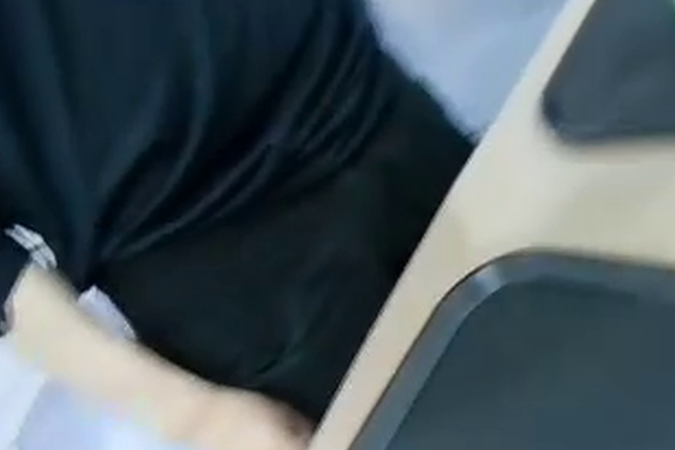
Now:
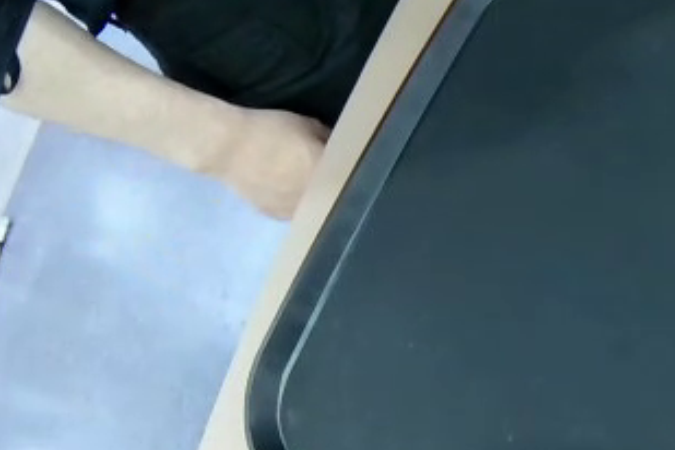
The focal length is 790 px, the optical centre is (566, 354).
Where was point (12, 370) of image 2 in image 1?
out of view
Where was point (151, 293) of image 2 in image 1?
out of view
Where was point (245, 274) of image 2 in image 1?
out of view
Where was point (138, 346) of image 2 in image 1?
out of view
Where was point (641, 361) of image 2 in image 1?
out of view
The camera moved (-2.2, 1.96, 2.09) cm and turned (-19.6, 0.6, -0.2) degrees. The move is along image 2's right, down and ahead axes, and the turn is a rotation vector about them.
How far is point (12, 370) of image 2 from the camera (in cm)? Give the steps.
Same point in image 1: out of view, so can't triangulate
Depth ~ 216.4 cm
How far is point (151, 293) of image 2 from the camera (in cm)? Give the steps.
Same point in image 1: out of view, so can't triangulate
Depth ~ 189.5 cm
